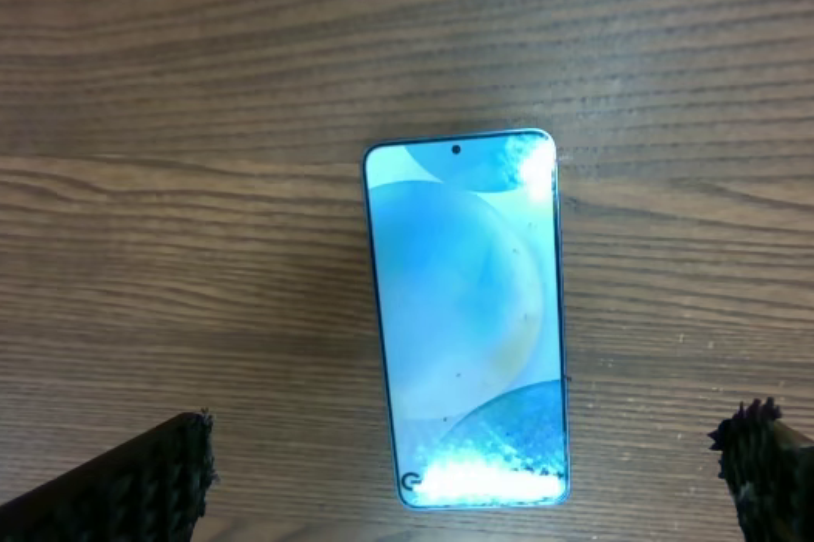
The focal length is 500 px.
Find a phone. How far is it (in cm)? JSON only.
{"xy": [461, 193], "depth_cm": 19.6}
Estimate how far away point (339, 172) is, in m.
0.206
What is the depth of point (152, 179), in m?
0.210
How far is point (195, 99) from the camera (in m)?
0.204
